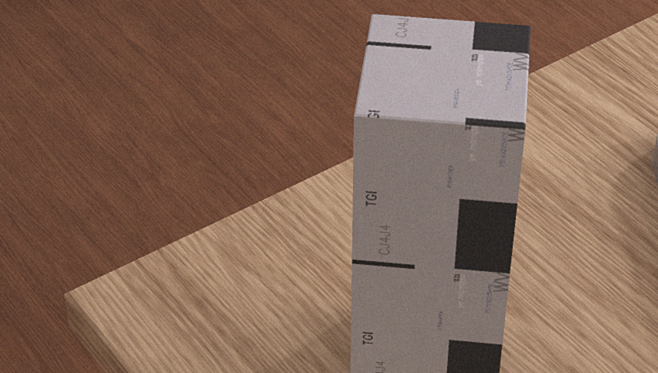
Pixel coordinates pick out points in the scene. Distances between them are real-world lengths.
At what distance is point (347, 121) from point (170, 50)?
268 mm

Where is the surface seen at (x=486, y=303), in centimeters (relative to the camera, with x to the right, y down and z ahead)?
(7.2, 5.3, 73.6)

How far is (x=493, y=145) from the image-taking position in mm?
673

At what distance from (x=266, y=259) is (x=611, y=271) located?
18.6 centimetres

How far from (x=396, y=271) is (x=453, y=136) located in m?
0.09

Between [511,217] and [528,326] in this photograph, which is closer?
[511,217]

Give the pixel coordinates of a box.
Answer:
[435,193]

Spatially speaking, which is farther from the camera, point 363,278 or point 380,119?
point 363,278

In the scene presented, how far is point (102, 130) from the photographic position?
1.97m

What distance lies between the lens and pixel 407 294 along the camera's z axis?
2.423 feet

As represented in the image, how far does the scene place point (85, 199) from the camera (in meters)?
1.88

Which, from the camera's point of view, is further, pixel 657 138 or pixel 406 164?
pixel 657 138

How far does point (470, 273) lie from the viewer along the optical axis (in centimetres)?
72.4

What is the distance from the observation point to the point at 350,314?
845mm

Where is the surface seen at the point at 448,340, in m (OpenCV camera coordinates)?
(0.056, 0.072, 0.756)

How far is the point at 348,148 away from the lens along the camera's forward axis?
1.94 metres

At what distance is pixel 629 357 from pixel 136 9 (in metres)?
1.43

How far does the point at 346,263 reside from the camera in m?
0.87
